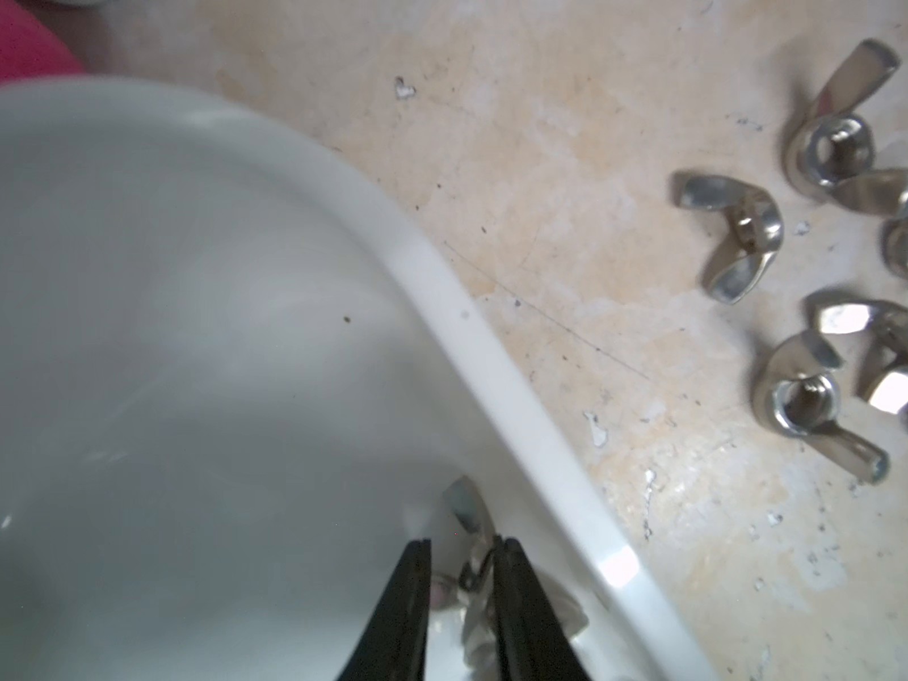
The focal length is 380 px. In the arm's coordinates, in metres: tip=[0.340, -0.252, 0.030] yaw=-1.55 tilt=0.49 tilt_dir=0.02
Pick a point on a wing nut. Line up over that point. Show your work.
Wing nut: pixel (464, 509)
Spot straight below the gripper: (471, 539)
Offset right in the image ≈ -0.003 m
Offset up in the image ≈ 0.007 m
Image right, in the arm's axes = (cos(yaw), sin(yaw)) = (cos(-1.55), sin(-1.55)) = (0.021, -1.000)
Image up, in the arm's axes = (-sin(yaw), cos(yaw)) = (1.000, 0.021)
Move = offset right × image right + offset up × image up = -0.003 × (0.021, -1.000) + 0.007 × (1.000, 0.021) = (0.007, 0.003) m
Target = tip + move = (0.340, -0.252) + (0.007, 0.003) = (0.347, -0.249) m
Distance to move = √(0.007² + 0.003²) = 0.008 m
Lined up to begin with (within 0.02 m)? 0.008 < 0.02, so yes
